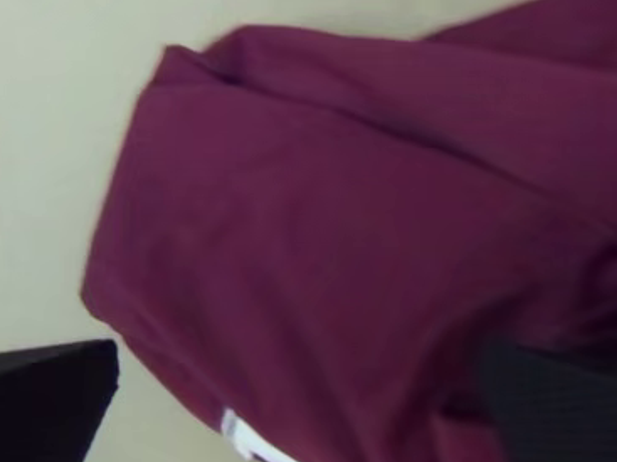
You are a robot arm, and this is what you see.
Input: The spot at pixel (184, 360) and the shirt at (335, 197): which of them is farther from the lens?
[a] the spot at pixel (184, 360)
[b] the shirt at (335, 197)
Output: a
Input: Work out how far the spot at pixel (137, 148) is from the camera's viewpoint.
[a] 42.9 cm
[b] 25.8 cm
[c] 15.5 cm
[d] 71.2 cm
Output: b
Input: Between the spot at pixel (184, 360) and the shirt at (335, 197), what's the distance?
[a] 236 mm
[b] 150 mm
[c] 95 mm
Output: c
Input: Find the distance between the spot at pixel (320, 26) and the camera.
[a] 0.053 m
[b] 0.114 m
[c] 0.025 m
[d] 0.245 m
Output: d
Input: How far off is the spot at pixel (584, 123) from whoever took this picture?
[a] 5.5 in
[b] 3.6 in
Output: a
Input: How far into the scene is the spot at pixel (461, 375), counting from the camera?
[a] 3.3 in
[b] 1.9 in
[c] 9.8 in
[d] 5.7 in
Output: d
